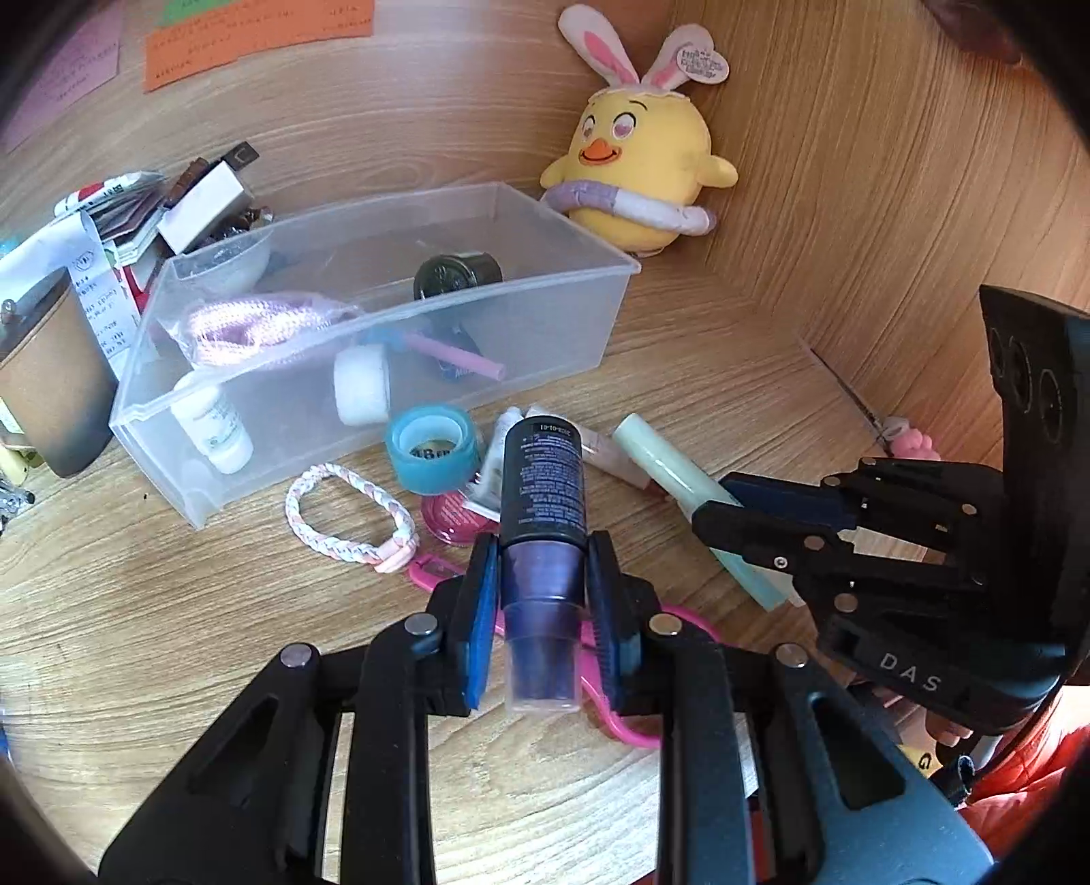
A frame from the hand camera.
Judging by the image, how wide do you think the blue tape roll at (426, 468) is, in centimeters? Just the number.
3.7
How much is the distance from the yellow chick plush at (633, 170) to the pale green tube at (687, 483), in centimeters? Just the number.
28.3
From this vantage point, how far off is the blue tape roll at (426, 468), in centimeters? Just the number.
16.1
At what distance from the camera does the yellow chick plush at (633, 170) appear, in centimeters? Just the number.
29.4
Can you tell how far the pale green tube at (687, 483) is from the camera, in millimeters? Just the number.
153
